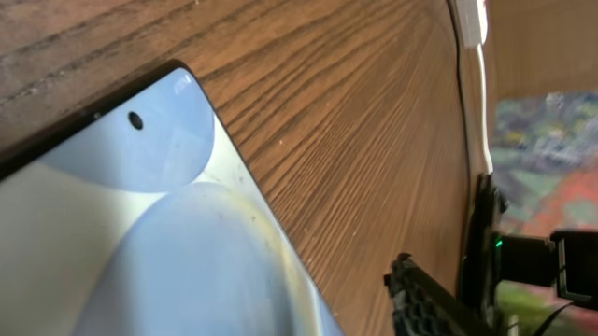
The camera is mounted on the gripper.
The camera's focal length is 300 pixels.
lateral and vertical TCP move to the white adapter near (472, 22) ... right 0.231 metres, then up 0.071 metres
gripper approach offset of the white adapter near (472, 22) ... 0.377 metres
